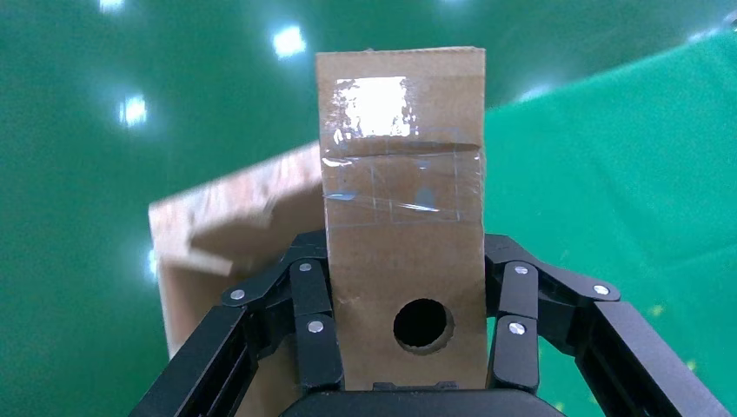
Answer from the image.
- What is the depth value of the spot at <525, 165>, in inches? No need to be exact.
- Estimated at 23in.
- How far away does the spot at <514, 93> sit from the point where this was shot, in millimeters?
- I'd say 596mm.
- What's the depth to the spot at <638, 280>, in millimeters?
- Looks like 522mm.
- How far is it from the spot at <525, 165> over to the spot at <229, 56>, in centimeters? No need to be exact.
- approx 54cm
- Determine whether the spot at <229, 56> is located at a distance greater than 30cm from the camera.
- Yes.
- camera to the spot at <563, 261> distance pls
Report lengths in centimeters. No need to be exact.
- The camera is 54cm from the spot at <563, 261>.
